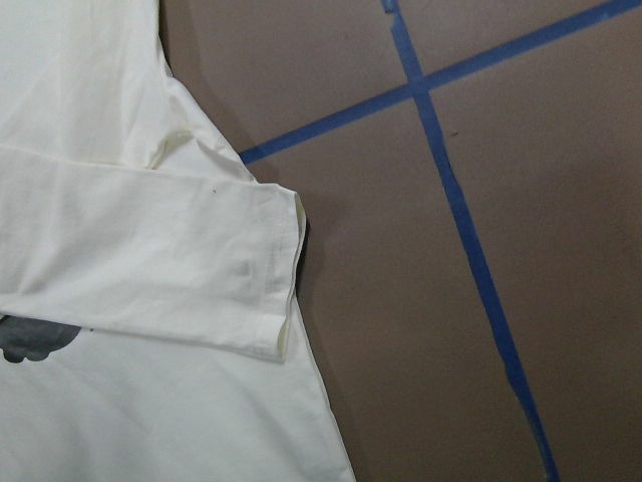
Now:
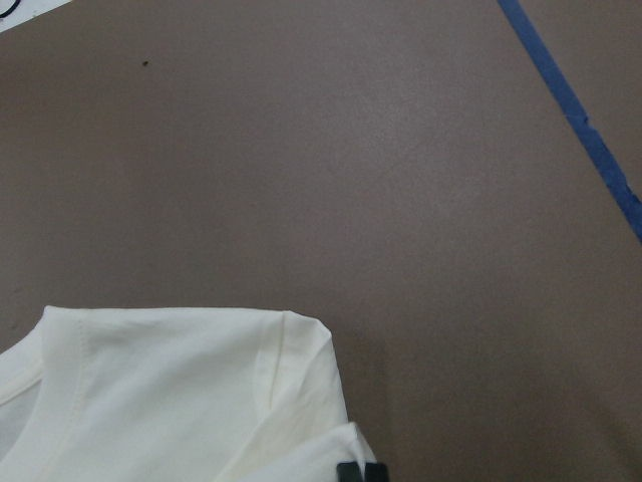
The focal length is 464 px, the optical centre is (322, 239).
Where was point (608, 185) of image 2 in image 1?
out of view
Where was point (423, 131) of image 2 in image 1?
out of view
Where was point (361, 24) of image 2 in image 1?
out of view
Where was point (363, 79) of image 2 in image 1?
out of view
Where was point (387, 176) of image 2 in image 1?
out of view
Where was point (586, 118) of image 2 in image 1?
out of view
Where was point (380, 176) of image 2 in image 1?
out of view
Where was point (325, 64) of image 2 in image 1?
out of view
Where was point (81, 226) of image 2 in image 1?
out of view
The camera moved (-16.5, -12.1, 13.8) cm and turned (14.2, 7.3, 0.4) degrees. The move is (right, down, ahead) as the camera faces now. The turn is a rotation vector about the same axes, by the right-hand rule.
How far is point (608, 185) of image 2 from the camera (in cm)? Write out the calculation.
Match in image 1: out of view, so can't triangulate
Estimated depth ≈ 22.8 cm
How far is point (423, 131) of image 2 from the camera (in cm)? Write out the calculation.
Match in image 1: out of view, so can't triangulate
Estimated depth ≈ 25.4 cm
